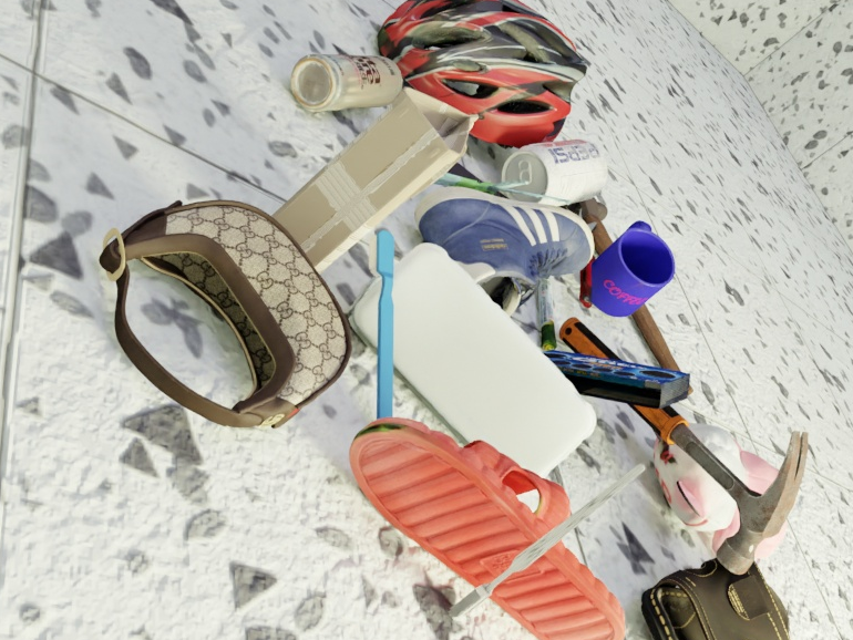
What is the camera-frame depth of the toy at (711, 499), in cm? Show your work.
Edge pixels: (657, 440), (779, 544)
Real size across the line of sight ≈ 17.2 cm
Size in pixels = √((779 - 657)² + (544 - 440)²) = 160 px
Focal length ≈ 1020 px
Distance = focal length · real size / size in pixels = 1020 · 17.2 / 160 = 109.7 cm
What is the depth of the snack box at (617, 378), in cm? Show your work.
Edge pixels: (548, 359), (690, 387)
Real size across the line of sight ≈ 13.7 cm
Size in pixels = √((690 - 548)² + (387 - 359)²) = 145 px
Distance = focal length · real size / size in pixels = 1020 · 13.7 / 145 = 96.4 cm
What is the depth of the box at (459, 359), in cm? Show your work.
Edge pixels: (377, 279), (556, 467)
Real size across the line of sight ≈ 21.8 cm
Size in pixels = √((556 - 377)² + (467 - 279)²) = 260 px
Distance = focal length · real size / size in pixels = 1020 · 21.8 / 260 = 85.5 cm
